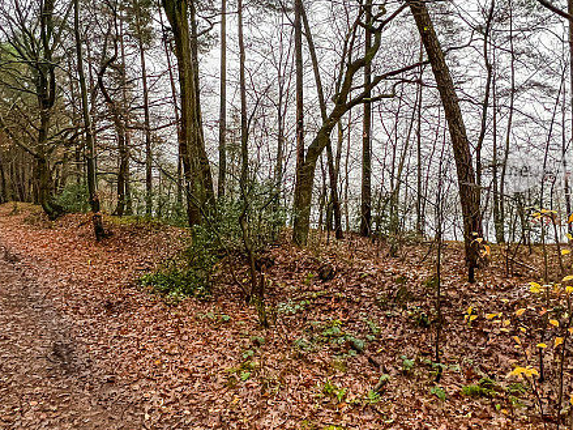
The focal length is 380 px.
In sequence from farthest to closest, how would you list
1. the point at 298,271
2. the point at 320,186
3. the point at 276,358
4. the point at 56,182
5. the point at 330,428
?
the point at 56,182, the point at 320,186, the point at 298,271, the point at 276,358, the point at 330,428

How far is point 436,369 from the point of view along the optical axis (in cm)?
469

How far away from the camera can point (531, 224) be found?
24.2 ft

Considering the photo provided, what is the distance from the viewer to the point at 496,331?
5.11 metres

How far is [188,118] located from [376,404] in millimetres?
6642

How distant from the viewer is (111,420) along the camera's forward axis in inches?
159

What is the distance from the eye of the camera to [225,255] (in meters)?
7.38

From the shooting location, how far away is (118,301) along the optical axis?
696cm

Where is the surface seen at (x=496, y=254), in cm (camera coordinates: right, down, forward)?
(484, 81, 909)

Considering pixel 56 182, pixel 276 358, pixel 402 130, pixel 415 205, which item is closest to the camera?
pixel 276 358

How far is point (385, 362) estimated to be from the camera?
4.98 m

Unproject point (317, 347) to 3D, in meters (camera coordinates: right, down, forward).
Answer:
(0.40, 1.71, 5.32)

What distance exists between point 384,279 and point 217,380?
3.32 metres

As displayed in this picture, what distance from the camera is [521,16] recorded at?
852 cm

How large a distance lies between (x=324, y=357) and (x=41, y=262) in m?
7.81

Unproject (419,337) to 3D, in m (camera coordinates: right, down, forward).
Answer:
(1.75, 1.57, 5.32)

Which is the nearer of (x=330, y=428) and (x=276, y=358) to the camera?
(x=330, y=428)

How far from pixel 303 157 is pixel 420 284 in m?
4.48

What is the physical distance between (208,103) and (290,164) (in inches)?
218

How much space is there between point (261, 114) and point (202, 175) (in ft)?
6.35

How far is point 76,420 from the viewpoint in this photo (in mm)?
4009

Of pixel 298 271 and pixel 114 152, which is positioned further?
pixel 114 152

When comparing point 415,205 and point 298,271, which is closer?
point 298,271
